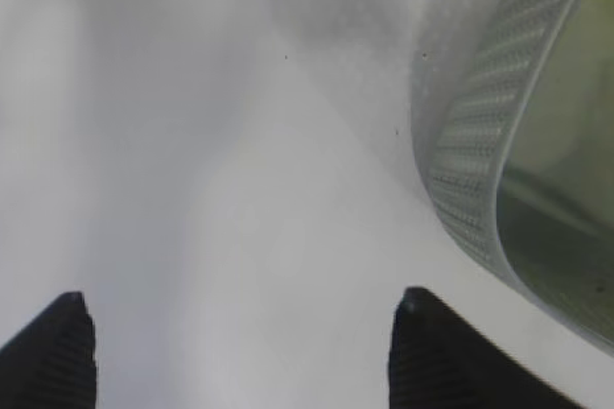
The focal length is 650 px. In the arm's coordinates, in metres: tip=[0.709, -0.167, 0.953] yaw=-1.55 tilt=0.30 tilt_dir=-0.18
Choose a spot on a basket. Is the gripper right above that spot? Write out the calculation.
Basket: pixel (506, 132)
Spot straight below the gripper: (209, 181)
Error right in the image ≈ 0.085 m
Error up in the image ≈ 0.027 m
Image right, in the arm's axes = (cos(yaw), sin(yaw)) = (cos(-1.55), sin(-1.55)) = (0.021, -1.000)
Image up, in the arm's axes = (-sin(yaw), cos(yaw)) = (1.000, 0.021)
Move = error right × image right + error up × image up = 0.085 × (0.021, -1.000) + 0.027 × (1.000, 0.021) = (0.029, -0.084) m
Goal = tip + move = (0.709, -0.167) + (0.029, -0.084) = (0.738, -0.251) m
Distance to move = √(0.029² + (-0.084)²) = 0.089 m
Lined up (within 0.02 m)? 0.089 ≥ 0.02, so no
